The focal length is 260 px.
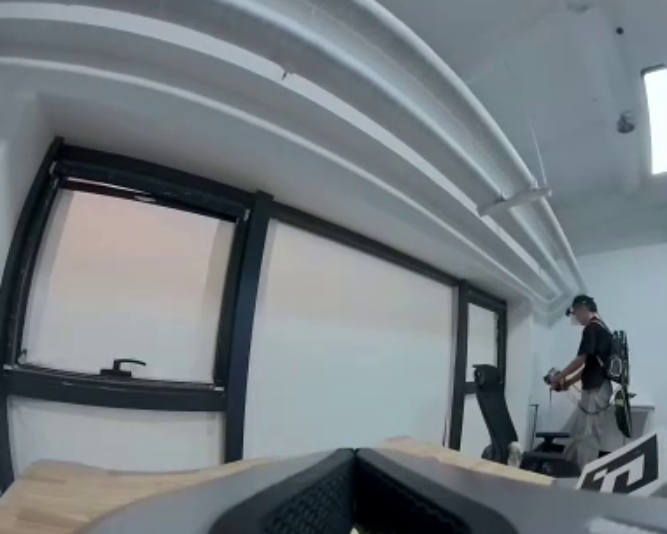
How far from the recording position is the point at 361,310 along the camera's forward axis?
148.9cm

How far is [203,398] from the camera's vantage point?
90.9cm

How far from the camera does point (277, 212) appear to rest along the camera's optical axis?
4.221 feet

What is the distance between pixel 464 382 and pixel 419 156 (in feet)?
5.74

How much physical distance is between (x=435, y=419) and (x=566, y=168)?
3098 mm

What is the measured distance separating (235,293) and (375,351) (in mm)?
869

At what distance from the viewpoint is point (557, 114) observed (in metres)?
1.87

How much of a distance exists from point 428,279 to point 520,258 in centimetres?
96.2

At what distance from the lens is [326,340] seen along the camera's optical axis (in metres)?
1.32

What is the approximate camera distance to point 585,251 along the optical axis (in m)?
2.68

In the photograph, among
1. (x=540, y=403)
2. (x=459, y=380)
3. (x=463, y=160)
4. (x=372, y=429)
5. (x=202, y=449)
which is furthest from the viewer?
(x=540, y=403)

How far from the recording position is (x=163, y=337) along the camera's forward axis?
3.090 feet

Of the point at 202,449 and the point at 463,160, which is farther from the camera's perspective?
the point at 463,160

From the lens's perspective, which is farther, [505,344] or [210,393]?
[505,344]

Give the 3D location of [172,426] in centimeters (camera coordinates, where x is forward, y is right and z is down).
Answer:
(84.3, -65.8, 59.9)

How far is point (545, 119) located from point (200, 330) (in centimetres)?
315.2

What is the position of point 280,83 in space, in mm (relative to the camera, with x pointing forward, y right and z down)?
(935, -201, -699)

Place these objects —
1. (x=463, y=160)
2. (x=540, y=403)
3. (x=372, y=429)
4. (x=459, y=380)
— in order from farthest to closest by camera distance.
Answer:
1. (x=540, y=403)
2. (x=459, y=380)
3. (x=372, y=429)
4. (x=463, y=160)

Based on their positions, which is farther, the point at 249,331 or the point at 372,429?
the point at 372,429

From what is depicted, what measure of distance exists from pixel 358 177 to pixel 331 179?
0.513 ft

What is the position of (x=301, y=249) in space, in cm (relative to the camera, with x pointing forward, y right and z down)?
(136.7, -16.1, -9.1)

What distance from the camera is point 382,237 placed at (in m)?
1.56

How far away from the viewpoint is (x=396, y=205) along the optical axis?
1.36 meters
